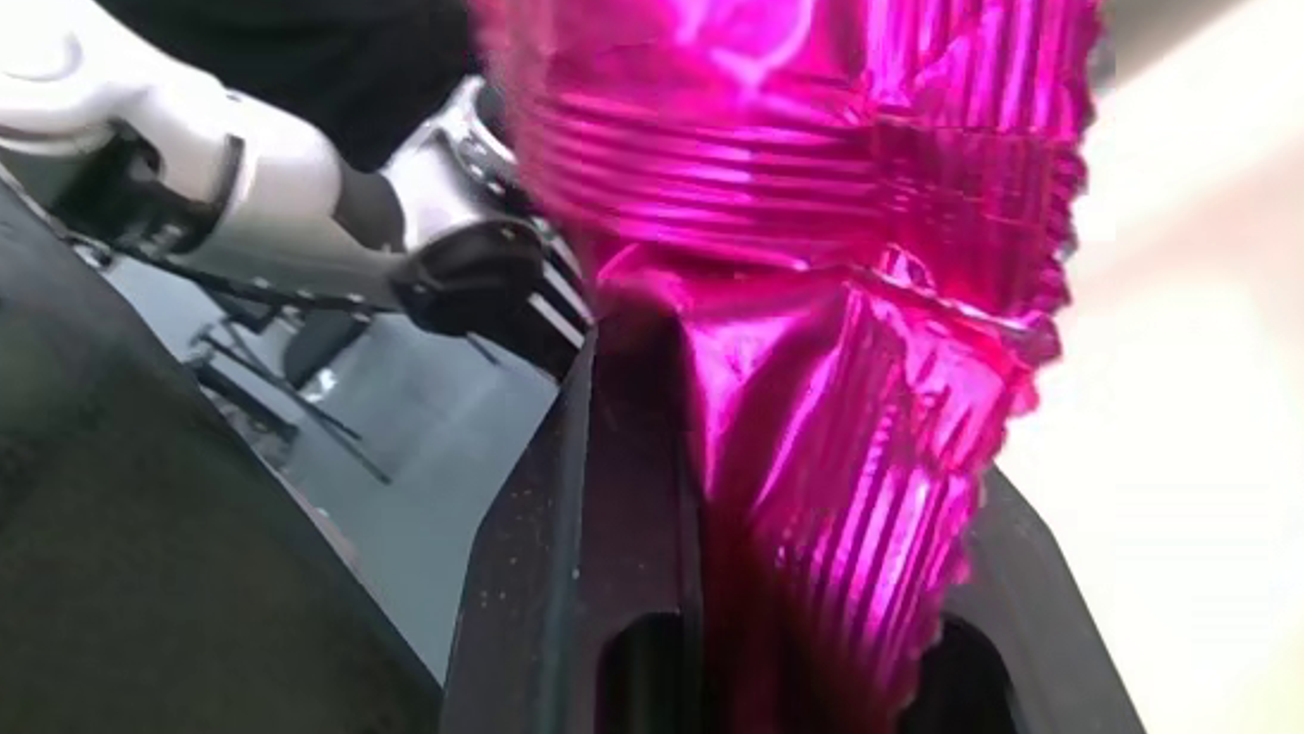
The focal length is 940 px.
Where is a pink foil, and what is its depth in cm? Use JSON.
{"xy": [847, 387], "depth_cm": 6.3}
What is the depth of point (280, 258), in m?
0.342
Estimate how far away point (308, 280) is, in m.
0.357
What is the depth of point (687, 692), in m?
0.055
